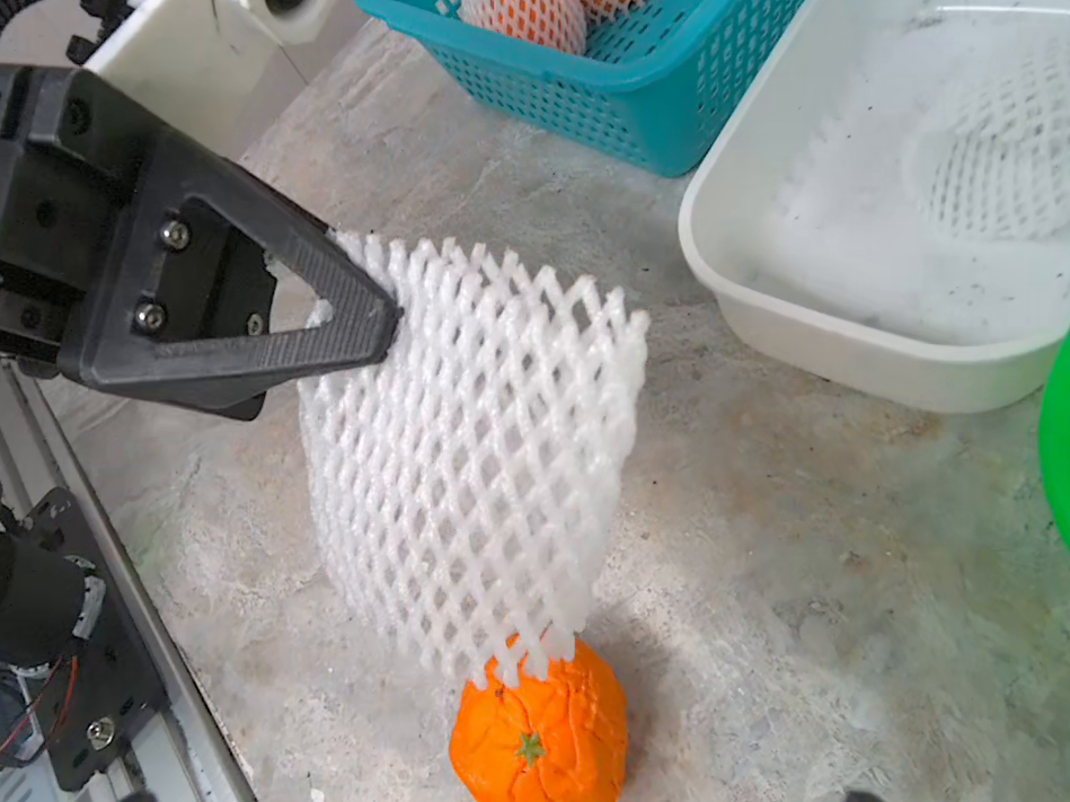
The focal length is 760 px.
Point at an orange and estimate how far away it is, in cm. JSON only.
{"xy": [539, 736], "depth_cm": 27.5}
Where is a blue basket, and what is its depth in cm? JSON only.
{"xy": [645, 96], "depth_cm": 37.0}
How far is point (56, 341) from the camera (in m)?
0.210
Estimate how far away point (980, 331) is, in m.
0.329
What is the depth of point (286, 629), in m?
0.414
